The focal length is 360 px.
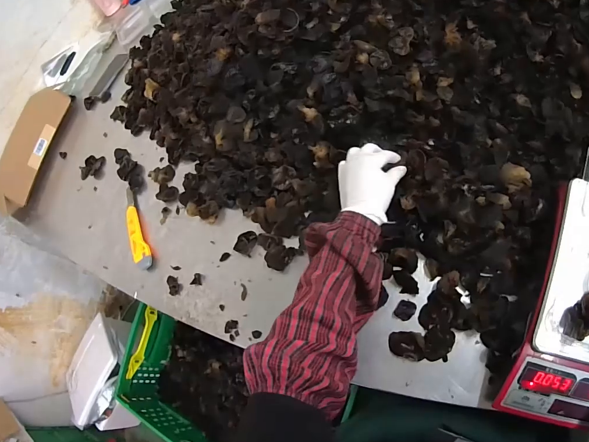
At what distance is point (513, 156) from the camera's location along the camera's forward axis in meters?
0.466

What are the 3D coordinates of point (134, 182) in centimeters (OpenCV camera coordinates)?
(-35.7, -7.8, 72.9)

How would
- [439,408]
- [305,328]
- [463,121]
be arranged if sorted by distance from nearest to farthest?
[305,328], [439,408], [463,121]

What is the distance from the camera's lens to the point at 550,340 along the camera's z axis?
0.973 feet

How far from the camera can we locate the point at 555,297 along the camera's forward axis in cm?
31.1

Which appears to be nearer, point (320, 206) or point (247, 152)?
point (320, 206)

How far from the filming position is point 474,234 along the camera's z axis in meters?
0.441

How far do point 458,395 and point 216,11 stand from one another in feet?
2.545

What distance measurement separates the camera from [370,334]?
0.476 metres

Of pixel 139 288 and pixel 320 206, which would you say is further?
pixel 139 288

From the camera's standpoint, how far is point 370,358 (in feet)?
1.532

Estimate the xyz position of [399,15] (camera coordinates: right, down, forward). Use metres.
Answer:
(0.154, -0.333, 0.490)

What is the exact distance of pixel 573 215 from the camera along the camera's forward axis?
0.325 meters

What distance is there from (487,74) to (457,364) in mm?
429

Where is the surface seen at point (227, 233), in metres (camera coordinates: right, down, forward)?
(-0.114, 0.022, 0.598)

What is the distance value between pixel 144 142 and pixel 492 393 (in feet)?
2.729

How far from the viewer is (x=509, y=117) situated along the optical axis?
0.463 m

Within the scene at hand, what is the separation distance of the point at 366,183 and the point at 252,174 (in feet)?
0.680

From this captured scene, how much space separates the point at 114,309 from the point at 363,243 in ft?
5.633

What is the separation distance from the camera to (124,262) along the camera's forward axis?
0.674 metres

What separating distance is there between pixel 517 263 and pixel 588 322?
0.152 m

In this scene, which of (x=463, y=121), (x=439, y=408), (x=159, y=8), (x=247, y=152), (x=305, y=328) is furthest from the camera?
(x=159, y=8)

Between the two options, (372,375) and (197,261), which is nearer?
(372,375)
